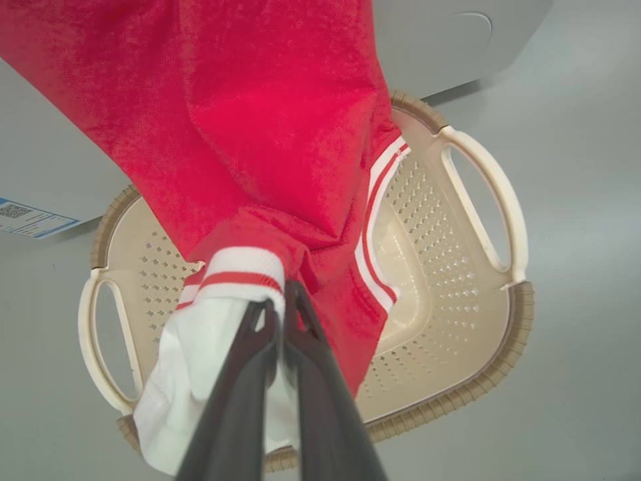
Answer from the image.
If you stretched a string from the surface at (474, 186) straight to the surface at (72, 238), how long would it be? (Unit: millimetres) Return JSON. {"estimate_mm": 476}
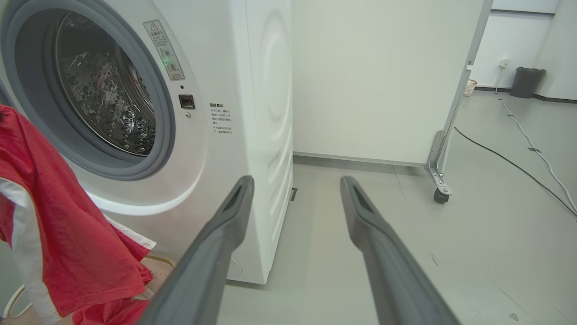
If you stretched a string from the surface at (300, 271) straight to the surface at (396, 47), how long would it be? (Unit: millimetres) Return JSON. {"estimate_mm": 778}
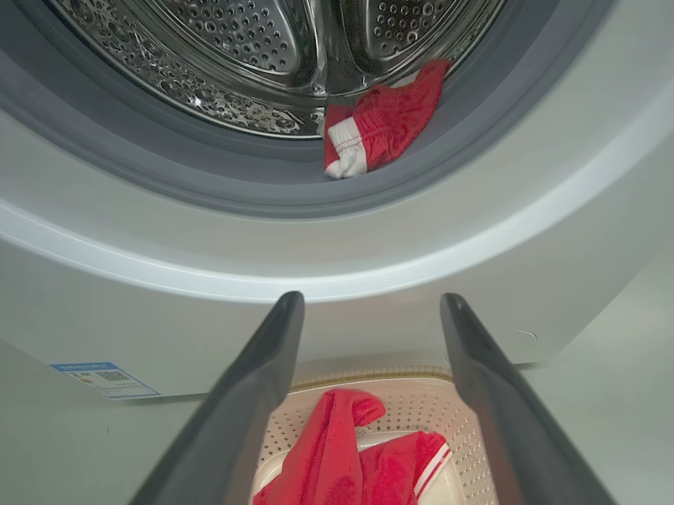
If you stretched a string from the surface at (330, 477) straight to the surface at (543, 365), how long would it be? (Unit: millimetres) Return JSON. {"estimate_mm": 342}
